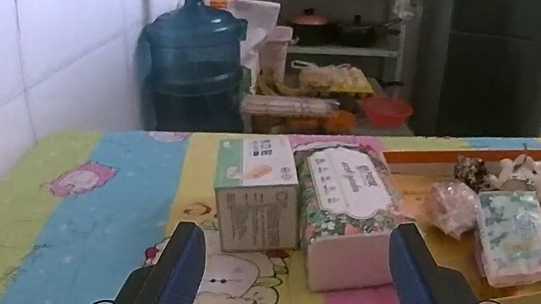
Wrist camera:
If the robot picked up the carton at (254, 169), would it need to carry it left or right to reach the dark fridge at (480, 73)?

Right.

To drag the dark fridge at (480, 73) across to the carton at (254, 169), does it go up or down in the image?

Down.

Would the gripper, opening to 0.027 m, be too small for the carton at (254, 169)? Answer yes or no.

Yes.

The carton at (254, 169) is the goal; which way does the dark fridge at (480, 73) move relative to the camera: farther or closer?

Closer.

